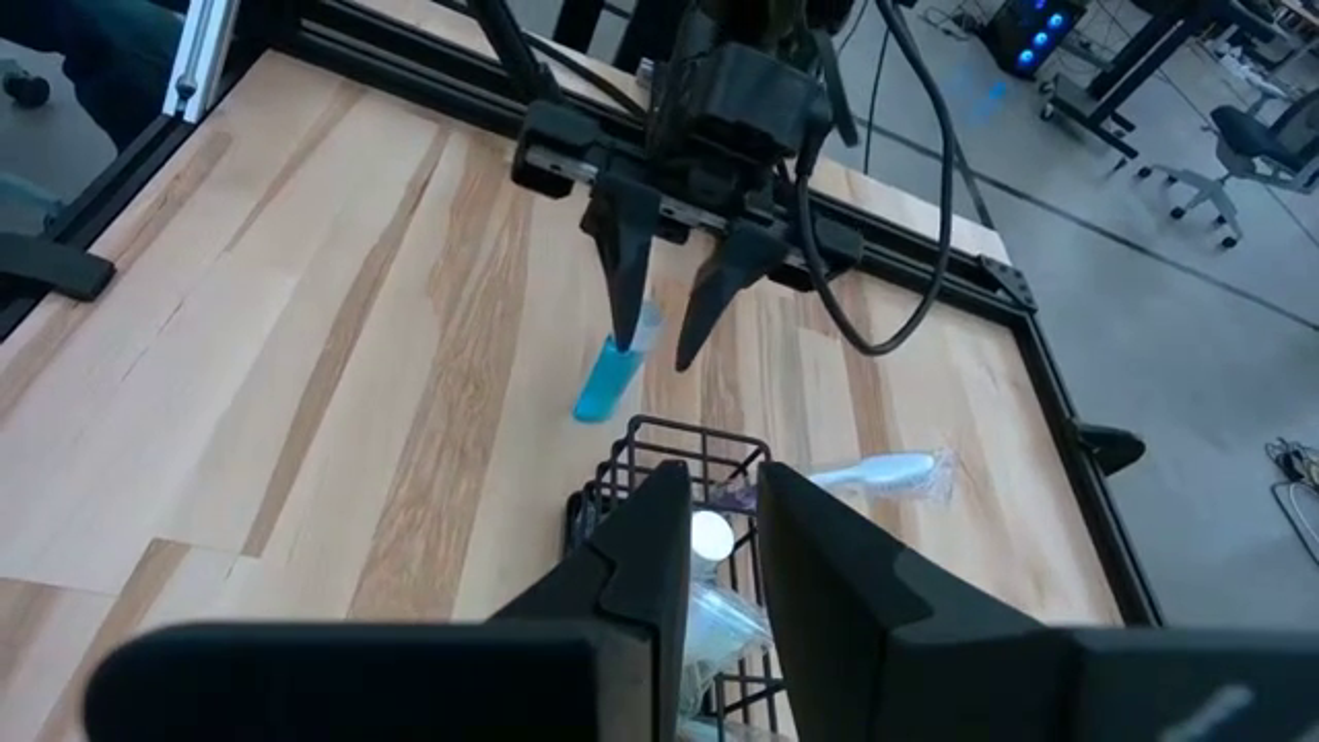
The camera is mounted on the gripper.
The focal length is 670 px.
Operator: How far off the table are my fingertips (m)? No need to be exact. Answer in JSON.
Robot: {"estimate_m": 0.25}
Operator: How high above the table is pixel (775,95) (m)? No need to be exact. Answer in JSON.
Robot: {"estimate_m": 0.22}
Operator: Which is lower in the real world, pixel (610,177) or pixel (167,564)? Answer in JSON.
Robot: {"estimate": "pixel (167,564)"}
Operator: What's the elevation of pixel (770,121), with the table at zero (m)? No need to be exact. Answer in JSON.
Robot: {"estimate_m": 0.21}
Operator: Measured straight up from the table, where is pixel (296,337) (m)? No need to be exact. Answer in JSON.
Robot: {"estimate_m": 0.00}
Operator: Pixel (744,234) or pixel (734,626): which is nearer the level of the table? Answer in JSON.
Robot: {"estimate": "pixel (744,234)"}
